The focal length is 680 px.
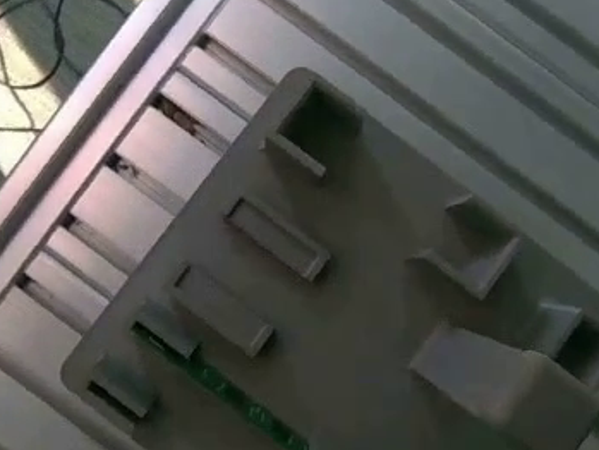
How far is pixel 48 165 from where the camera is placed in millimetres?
354

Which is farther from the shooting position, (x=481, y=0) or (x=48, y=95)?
(x=48, y=95)

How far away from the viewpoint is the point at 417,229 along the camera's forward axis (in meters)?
0.355

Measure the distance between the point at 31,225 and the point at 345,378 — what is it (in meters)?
0.183

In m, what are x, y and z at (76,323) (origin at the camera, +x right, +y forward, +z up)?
(-0.118, 0.354, -0.052)

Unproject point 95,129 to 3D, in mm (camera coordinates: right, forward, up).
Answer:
(-108, 356, 50)

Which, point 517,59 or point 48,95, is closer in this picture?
point 517,59

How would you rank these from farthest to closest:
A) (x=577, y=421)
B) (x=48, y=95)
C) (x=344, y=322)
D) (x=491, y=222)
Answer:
(x=48, y=95), (x=344, y=322), (x=491, y=222), (x=577, y=421)

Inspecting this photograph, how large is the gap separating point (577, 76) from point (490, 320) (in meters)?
0.138

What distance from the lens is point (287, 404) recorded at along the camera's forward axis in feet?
1.144

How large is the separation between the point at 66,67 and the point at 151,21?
90.3cm

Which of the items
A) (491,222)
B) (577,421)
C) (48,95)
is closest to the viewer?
(577,421)

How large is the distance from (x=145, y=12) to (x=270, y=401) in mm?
214

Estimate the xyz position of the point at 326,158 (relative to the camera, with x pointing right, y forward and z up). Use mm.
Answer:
(14, 353, 34)

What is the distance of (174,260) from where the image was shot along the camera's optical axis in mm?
346

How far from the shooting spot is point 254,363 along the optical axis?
34.8 cm

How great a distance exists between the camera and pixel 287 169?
35.1 cm

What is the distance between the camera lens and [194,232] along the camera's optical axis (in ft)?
1.142

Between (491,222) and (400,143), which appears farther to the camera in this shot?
(400,143)

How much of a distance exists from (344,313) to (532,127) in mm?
141

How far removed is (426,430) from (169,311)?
14.6 cm

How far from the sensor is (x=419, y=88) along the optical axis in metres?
0.364

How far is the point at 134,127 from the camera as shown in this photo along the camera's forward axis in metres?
0.356
